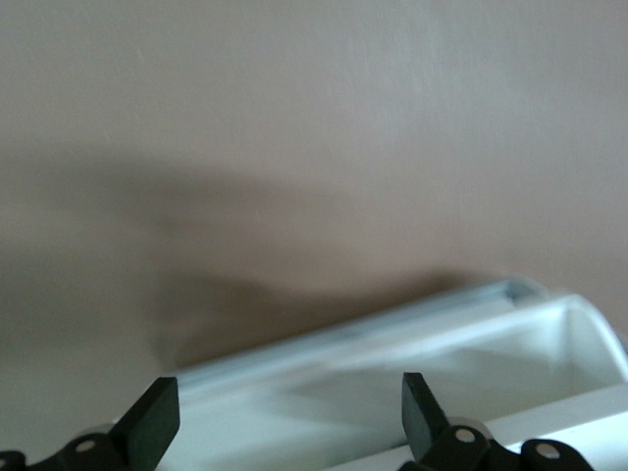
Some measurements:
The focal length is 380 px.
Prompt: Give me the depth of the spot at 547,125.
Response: Looks like 24.9 cm.

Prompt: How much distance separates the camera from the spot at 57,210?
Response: About 24.8 cm.

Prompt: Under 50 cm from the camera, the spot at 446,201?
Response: Yes.

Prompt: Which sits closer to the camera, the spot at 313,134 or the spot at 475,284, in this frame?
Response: The closer one is the spot at 313,134.

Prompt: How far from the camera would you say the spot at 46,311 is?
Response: About 26.9 cm.

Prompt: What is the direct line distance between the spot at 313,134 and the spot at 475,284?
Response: Close to 16.0 cm.

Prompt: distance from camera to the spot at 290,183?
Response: About 25.1 cm.

